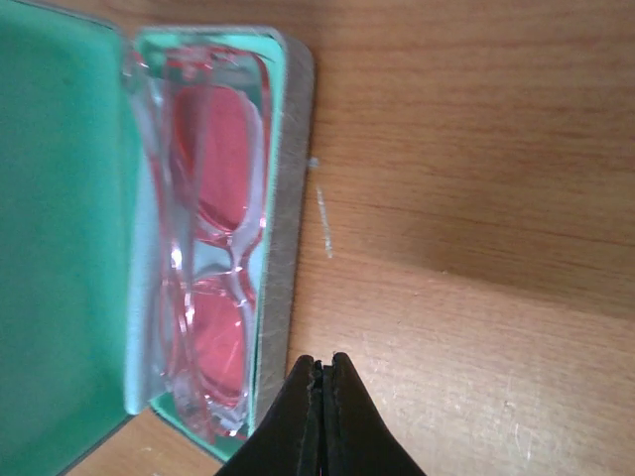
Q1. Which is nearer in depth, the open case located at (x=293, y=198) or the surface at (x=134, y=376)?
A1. the open case located at (x=293, y=198)

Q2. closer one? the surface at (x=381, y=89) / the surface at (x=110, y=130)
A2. It's the surface at (x=381, y=89).

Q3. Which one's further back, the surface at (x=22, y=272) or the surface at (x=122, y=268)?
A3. The farther one is the surface at (x=122, y=268).

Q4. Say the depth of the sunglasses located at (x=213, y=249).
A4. That's 0.140 m.

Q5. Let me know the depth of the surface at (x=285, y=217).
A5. 0.120 m.

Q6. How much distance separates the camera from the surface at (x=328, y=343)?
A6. Estimated at 0.136 m.

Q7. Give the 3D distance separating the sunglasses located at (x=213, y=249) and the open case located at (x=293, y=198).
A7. It comes to 0.039 m.

